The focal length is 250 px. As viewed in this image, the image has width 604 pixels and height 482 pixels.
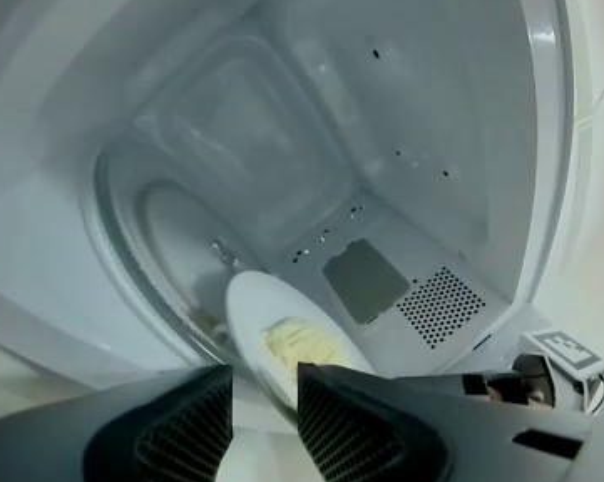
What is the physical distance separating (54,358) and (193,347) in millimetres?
57

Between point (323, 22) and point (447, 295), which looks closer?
point (323, 22)

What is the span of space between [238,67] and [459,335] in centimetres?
35.7

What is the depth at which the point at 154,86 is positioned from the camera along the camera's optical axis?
0.208m

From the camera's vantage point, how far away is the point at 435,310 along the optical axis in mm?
229

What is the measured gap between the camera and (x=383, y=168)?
30.1 cm

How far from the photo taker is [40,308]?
0.057 m

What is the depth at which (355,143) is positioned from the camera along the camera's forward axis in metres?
0.305

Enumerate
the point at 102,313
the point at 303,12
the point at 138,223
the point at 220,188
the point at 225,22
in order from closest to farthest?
1. the point at 102,313
2. the point at 138,223
3. the point at 303,12
4. the point at 225,22
5. the point at 220,188

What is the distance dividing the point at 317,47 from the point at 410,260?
24.0cm

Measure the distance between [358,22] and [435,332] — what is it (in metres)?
0.263

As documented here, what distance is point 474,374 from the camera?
0.148m

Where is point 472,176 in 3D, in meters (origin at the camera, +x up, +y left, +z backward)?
(0.048, -0.129, -0.173)

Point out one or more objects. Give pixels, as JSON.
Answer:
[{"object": "plate", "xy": [270, 308]}]

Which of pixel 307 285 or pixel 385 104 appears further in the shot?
pixel 307 285

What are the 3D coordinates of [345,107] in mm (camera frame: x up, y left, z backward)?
(149, -51, -265)

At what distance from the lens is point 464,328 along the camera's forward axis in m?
0.205

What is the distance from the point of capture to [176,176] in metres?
0.235
